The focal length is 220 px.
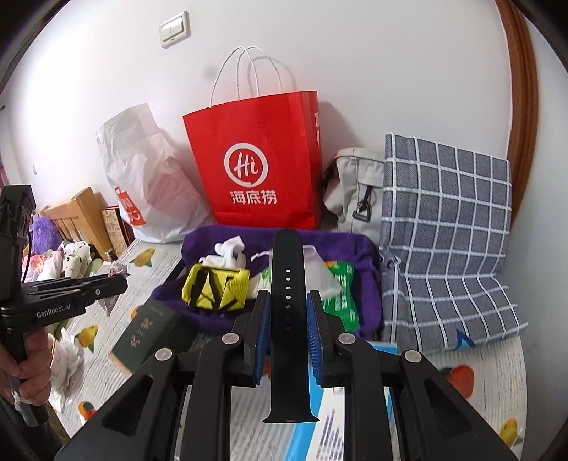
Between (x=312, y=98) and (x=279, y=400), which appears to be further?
(x=312, y=98)

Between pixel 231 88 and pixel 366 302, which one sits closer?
pixel 366 302

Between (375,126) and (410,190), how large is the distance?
19.6 cm

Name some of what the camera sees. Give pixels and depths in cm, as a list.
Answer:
- green sachet [343, 298]: 27.1 cm
- dark green booklet [148, 337]: 22.0 cm
- white glove [229, 252]: 34.9 cm
- purple cloth [355, 249]: 35.1 cm
- yellow pouch [217, 286]: 31.1 cm
- red paper bag [259, 164]: 35.6 cm

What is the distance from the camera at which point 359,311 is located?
10.06 inches

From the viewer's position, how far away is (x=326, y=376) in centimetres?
6.5

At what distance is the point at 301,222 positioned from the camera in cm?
41.6

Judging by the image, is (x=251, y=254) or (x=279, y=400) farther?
(x=251, y=254)

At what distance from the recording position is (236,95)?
38.8 cm

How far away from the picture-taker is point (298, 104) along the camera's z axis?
28.2 centimetres

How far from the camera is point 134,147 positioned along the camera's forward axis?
308mm

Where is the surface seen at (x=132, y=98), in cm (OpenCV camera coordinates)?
(-45.4, -41.5, 40.8)

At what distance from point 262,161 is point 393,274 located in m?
0.273

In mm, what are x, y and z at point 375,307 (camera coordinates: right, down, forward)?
(113, 86, 260)

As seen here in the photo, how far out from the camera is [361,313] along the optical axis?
254 mm

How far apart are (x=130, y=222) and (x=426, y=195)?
602 millimetres

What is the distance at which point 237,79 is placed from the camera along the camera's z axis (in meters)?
0.363

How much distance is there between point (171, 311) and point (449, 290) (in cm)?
41.1
